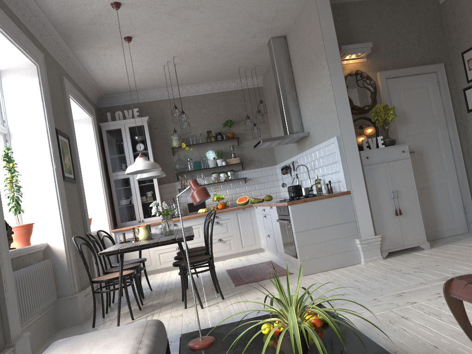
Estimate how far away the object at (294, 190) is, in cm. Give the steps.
Edges: (288, 193), (302, 190)
Physical span ≈ 17.3 cm
Span in pixels = √((302 − 288)² + (193 − 190)²) = 14 px
Focal length ≈ 410 px
Depth = focal length × physical span ÷ span in pixels = 410 × 17.3 ÷ 14 = 506.6 cm
